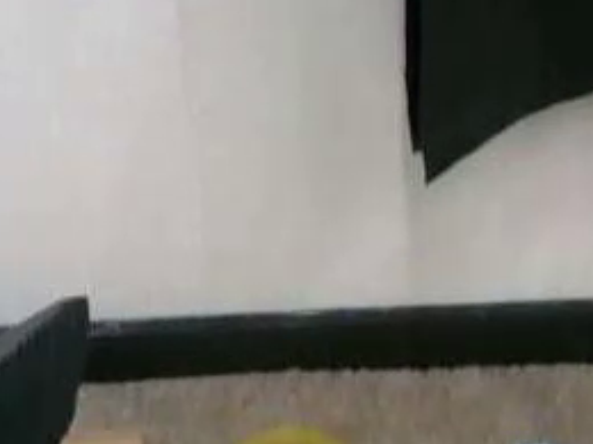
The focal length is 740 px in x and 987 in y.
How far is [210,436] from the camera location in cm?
58.3

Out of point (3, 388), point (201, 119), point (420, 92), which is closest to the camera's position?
point (3, 388)

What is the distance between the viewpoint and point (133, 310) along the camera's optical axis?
1.927 feet

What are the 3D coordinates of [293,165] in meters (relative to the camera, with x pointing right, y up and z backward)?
(-0.001, 0.028, -0.511)

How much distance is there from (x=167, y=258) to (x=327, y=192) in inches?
5.06

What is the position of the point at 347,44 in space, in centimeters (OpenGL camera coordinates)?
(3.3, 8.1, -46.5)

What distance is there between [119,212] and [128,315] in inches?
3.19

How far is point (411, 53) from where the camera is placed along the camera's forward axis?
0.396 m

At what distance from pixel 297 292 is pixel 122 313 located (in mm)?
141

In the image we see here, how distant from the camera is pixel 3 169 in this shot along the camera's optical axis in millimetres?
517

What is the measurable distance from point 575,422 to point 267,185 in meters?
0.283

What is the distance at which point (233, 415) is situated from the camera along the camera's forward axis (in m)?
0.591

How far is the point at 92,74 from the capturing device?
0.478 meters

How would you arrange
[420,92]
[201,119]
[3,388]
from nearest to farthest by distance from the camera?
1. [3,388]
2. [420,92]
3. [201,119]

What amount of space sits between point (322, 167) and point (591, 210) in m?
0.197

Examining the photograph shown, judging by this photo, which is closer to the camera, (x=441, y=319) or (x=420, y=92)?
(x=420, y=92)

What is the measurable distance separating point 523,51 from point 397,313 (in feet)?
0.729

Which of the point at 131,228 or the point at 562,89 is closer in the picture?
the point at 562,89

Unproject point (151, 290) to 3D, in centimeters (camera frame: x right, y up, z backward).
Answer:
(-11.1, -4.1, -57.5)

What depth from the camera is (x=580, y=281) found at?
1.857 feet

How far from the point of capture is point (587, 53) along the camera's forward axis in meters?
0.418

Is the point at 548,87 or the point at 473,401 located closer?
the point at 548,87

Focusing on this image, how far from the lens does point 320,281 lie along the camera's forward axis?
56.8 centimetres
